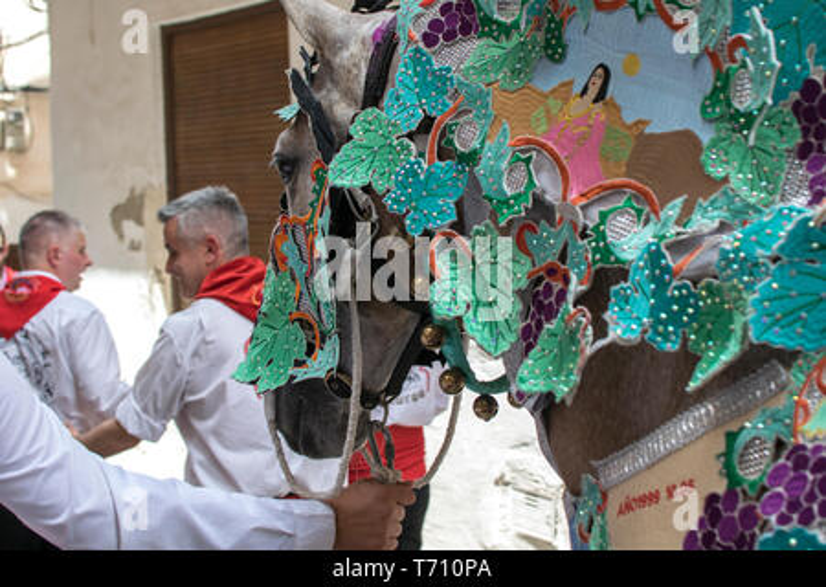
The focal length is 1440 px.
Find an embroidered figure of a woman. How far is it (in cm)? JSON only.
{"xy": [582, 131], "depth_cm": 163.7}
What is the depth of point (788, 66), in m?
1.472
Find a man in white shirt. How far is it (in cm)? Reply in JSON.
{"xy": [204, 356], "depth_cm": 338.3}
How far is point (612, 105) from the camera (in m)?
1.620
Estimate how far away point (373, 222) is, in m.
1.871
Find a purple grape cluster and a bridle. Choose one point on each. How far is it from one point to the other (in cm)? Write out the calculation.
Purple grape cluster: pixel (544, 307), depth: about 166.0 cm
Bridle: pixel (421, 309), depth: about 189.7 cm
Difference in the image plane: about 14.0 cm
Depth difference = 189.7 - 166.0 = 23.7 cm
Straight-line distance = sqrt(difference in the image plane^2 + depth difference^2) = sqrt(14.0^2 + 23.7^2) = 27.5 cm
